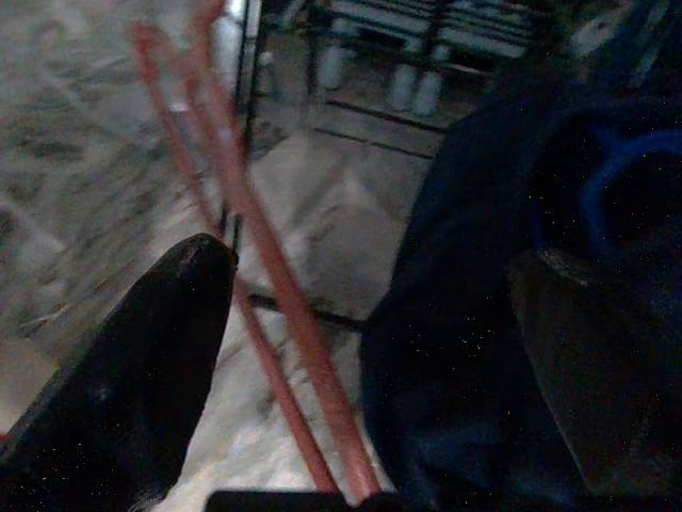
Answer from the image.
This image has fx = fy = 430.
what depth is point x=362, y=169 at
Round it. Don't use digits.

one hundred sixteen centimetres

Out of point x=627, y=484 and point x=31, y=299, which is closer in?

point x=627, y=484

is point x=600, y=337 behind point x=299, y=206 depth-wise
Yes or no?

no

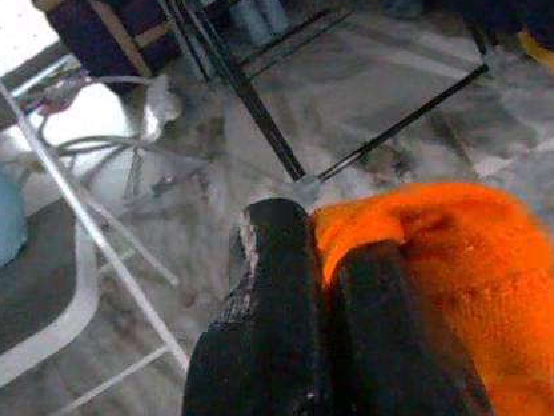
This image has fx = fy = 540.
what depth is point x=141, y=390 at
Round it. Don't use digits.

one hundred six centimetres

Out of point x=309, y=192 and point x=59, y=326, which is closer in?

point x=59, y=326

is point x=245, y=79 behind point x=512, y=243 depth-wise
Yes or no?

yes

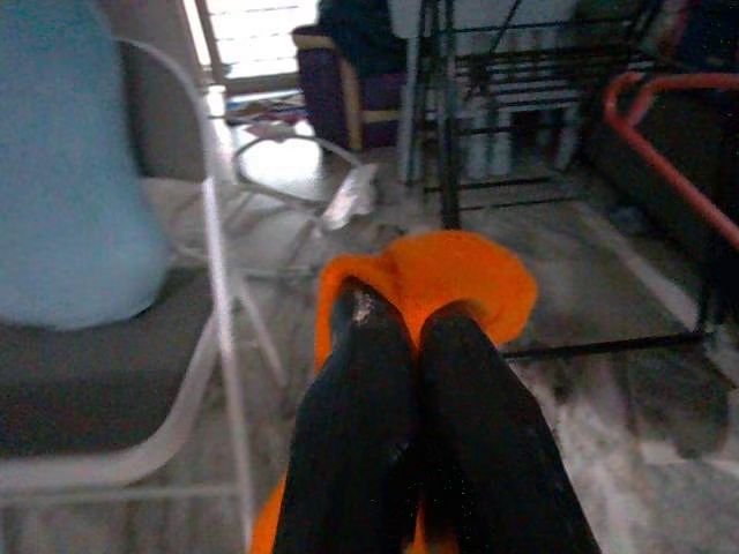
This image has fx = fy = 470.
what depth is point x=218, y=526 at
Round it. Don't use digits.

seventy-eight centimetres

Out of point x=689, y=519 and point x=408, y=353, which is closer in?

point x=408, y=353

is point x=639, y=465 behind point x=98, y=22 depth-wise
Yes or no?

yes

